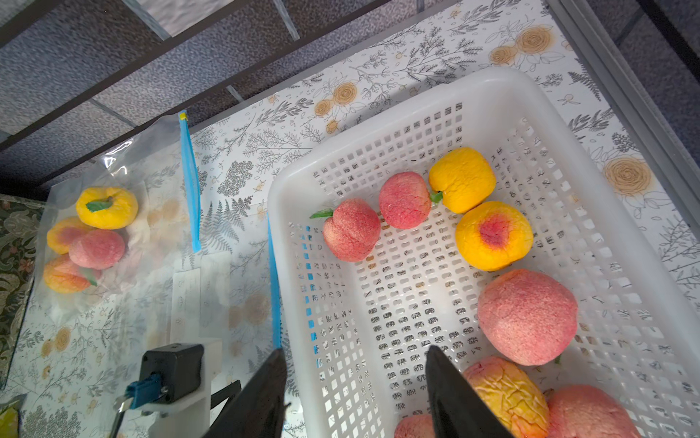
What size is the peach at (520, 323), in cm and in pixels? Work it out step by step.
Physical size ≈ 7.3 cm
Edge pixels: (501, 352), (552, 278)
Size in the image = √((552 − 501)² + (352 − 278)²) = 90 px
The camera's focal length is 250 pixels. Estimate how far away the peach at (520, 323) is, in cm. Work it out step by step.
Distance from the camera = focal length × physical size ÷ size in the image = 250 × 7.3 ÷ 90 = 20.3 cm
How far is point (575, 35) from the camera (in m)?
0.315
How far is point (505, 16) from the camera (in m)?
0.351
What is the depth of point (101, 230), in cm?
42.0
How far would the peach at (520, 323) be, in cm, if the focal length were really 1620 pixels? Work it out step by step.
Distance from the camera = focal length × physical size ÷ size in the image = 1620 × 7.3 ÷ 90 = 131.4 cm
